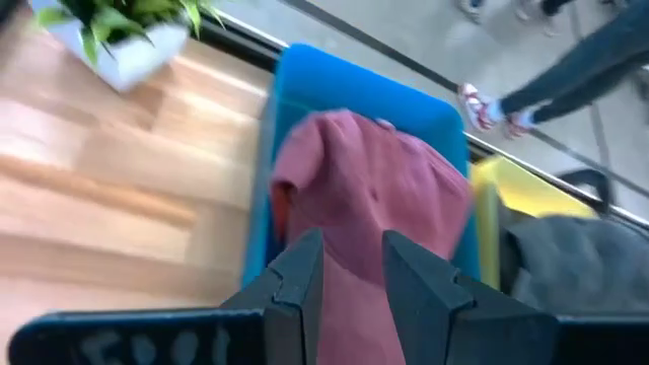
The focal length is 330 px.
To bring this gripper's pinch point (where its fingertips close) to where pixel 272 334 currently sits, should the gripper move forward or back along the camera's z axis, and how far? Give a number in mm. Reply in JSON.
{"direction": "back", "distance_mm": 70}

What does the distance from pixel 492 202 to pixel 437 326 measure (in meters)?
0.340

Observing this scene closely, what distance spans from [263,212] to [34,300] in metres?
0.145

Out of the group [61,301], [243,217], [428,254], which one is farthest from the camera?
[243,217]

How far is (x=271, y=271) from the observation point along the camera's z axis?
0.242 feet

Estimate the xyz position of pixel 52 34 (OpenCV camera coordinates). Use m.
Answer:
(-0.200, -0.110, 0.236)

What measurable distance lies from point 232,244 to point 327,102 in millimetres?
178

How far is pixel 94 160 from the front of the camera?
231 mm

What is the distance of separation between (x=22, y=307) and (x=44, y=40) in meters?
0.183

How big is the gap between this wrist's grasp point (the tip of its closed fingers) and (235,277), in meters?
0.182

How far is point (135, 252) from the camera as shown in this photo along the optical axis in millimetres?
230

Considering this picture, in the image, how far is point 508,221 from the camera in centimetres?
36.1

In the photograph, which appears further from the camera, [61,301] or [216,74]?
[216,74]

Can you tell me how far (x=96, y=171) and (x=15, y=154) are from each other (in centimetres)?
4.4

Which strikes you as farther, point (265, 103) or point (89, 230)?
point (265, 103)

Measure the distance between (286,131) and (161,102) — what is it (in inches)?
4.44

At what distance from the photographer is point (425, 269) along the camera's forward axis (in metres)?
0.076

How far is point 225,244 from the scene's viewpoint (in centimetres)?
26.5

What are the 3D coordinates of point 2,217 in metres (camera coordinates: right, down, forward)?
(-0.196, 0.019, 0.197)

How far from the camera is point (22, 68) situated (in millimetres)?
222

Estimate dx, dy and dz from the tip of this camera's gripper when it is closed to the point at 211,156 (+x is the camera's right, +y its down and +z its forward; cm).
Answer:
(-10.8, -4.4, 16.9)

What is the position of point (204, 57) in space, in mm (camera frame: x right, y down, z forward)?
(-113, -119, 300)

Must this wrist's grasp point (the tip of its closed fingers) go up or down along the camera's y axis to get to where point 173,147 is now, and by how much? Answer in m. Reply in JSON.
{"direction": "up", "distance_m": 0.051}

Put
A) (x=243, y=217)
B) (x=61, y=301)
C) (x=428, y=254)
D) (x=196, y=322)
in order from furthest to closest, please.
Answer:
(x=243, y=217), (x=61, y=301), (x=428, y=254), (x=196, y=322)

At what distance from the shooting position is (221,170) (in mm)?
280

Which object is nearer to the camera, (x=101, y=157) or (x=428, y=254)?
(x=428, y=254)

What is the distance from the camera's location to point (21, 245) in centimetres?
19.8
